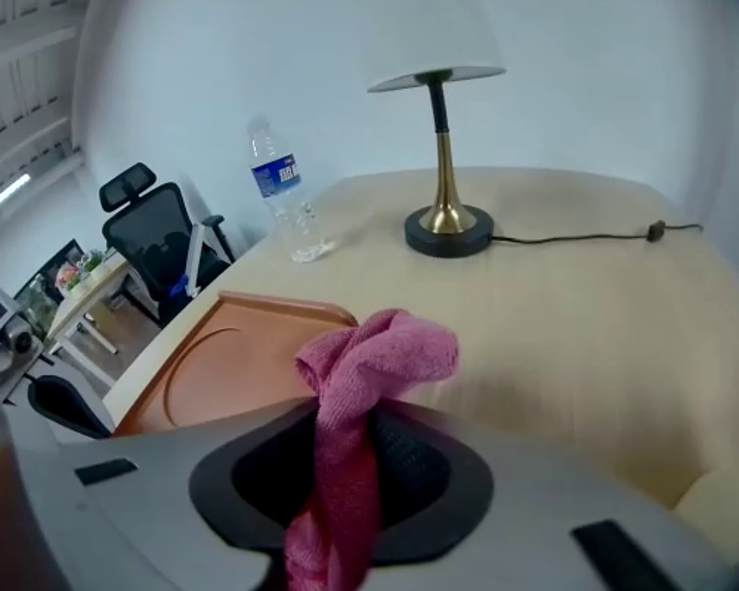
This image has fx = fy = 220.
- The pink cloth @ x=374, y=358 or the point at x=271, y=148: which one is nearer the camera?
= pink cloth @ x=374, y=358
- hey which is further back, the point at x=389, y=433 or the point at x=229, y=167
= point at x=229, y=167
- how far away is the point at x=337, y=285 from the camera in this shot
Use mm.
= 292
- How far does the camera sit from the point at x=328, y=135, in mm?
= 655
